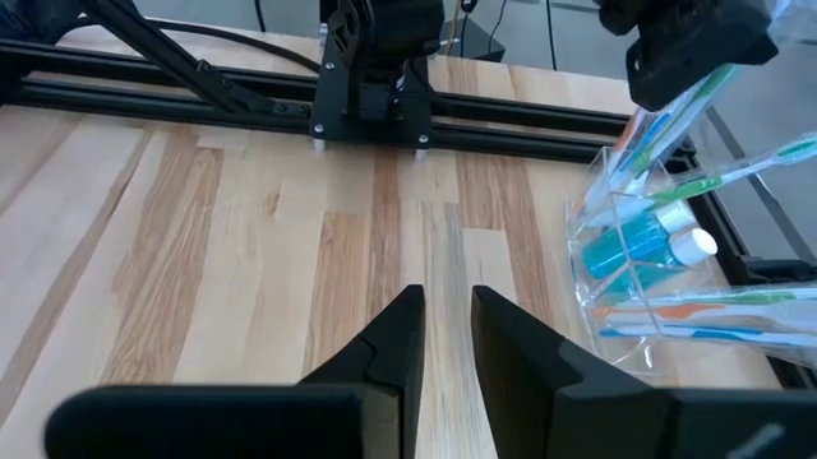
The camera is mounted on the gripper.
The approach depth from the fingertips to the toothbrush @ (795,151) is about 194 mm.
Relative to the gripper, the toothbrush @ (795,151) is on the right.
